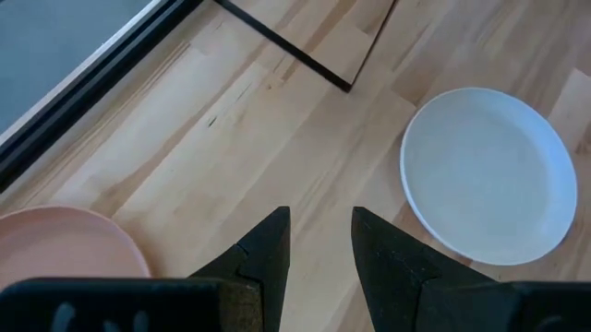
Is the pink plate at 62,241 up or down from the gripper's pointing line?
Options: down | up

down

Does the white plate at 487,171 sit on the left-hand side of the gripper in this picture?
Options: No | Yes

No

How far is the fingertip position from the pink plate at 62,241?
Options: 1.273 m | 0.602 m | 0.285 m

0.285 m

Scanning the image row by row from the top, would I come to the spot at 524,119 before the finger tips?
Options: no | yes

yes

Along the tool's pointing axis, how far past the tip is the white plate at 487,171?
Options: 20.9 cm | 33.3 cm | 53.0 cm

20.9 cm

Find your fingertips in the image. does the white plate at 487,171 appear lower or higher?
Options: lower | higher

higher

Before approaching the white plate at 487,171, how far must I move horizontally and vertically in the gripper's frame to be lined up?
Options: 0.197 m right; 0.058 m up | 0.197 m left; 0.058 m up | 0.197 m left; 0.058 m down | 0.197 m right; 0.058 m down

0.197 m right; 0.058 m down

